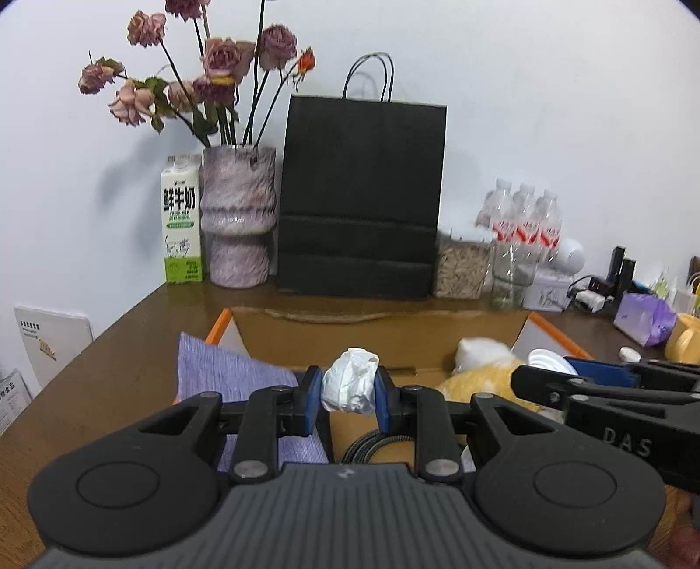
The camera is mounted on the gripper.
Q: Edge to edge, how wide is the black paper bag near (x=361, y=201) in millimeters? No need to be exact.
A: 254 millimetres
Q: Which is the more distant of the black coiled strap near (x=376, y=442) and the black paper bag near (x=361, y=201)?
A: the black paper bag
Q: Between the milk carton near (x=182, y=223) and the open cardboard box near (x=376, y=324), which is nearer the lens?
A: the open cardboard box
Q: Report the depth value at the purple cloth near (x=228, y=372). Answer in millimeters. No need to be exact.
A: 211 millimetres
